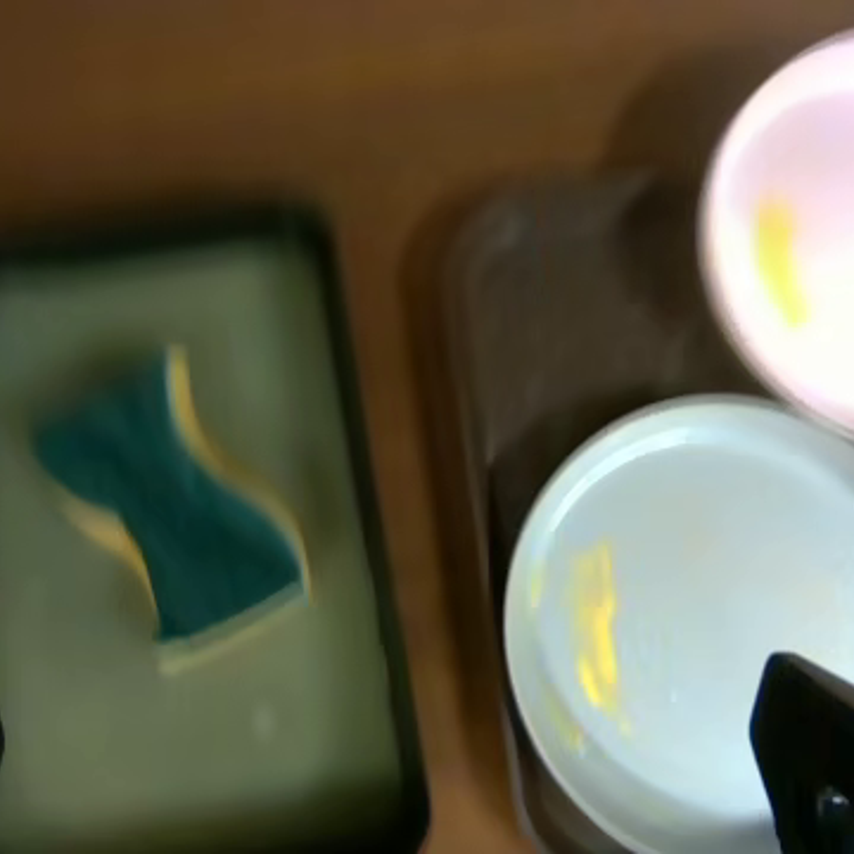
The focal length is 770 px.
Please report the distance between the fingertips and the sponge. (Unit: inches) 8.6 inches.
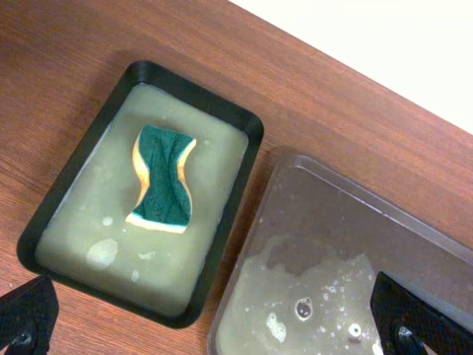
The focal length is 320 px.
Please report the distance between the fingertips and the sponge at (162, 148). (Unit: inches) 11.4 inches.
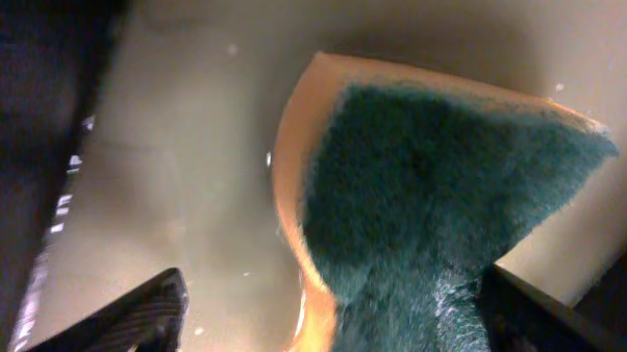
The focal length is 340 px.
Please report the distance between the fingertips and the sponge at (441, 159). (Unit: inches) 2.0 inches.
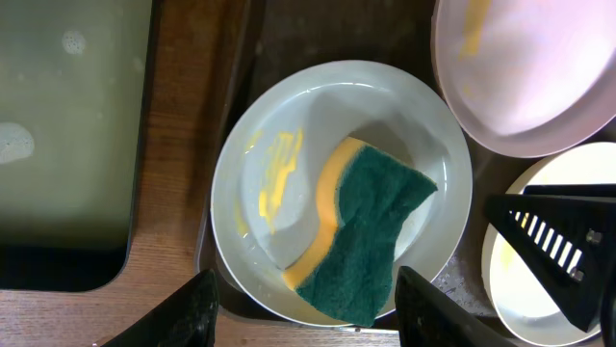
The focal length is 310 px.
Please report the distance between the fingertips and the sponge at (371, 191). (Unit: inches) 4.5 inches.
